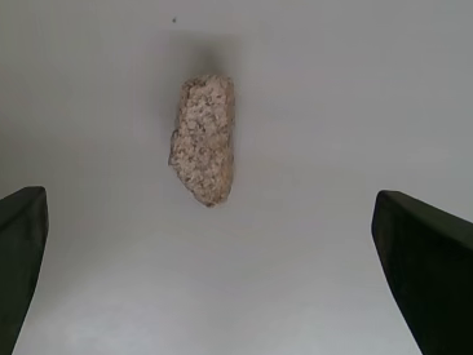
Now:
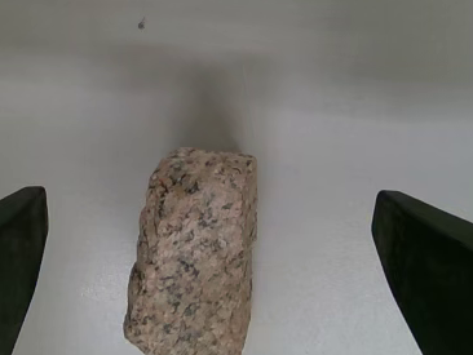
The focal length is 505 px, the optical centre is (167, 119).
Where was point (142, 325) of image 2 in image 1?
[178, 154]
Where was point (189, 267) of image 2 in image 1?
[201, 126]
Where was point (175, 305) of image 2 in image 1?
[194, 146]
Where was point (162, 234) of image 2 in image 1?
[188, 106]
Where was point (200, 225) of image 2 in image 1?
[206, 104]
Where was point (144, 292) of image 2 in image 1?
[180, 135]
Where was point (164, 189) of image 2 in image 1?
[189, 86]
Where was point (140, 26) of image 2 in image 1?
[173, 21]
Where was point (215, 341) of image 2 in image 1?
[213, 176]
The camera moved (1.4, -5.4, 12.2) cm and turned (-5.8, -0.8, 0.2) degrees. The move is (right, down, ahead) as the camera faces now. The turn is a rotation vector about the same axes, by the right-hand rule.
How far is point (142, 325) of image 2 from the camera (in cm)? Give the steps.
In image 1: (178, 154)
Lens distortion: small
Without the rotation = (178, 154) rotated by (5.8, 0.8, -0.2) degrees = (185, 103)
Disparity in y = 103 - 325 = -222 px
Pixels from centre = 103 - 119 = -16 px
Depth = (focal length * move down - pixels from centre * move ahead) / disparity = (505 * (-5.4) - (-16) * 12.2) / (-222) = (-2727 - (-195.2)) / (-222) = -2531.8 / (-222) = 11.4 cm
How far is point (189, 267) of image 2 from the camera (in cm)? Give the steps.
In image 1: (201, 126)
Lens distortion: small
Without the rotation = (201, 126) rotated by (5.8, 0.8, -0.2) degrees = (208, 75)
Disparity in y = 75 - 267 = -192 px
Pixels from centre = 75 - 119 = -44 px
Depth = (focal length * move down - pixels from centre * move ahead) / disparity = (505 * (-5.4) - (-44) * 12.2) / (-192) = (-2727 - (-536.8)) / (-192) = -2190.2 / (-192) = 11.4 cm
